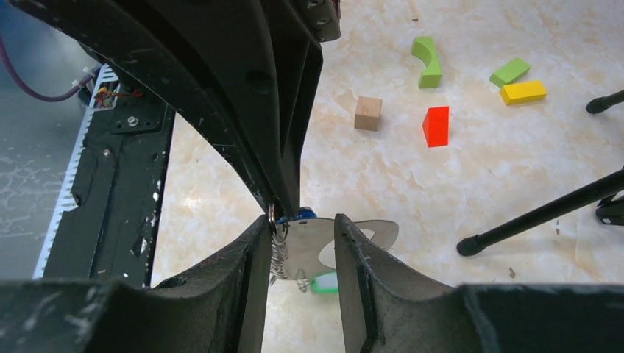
Putting the red block at 435,126 into the spot the blue tag at 300,215 currently occupies means moving it which way in the image, left or right? left
Numbering them 1 and 2 from the left in this photo, which gets number 1, the blue tag at 300,215 or the red block at 435,126? the blue tag
If they were exactly equal in size, which would fill less of the frame: the blue tag at 300,215 or the wooden cube at 368,113? the wooden cube
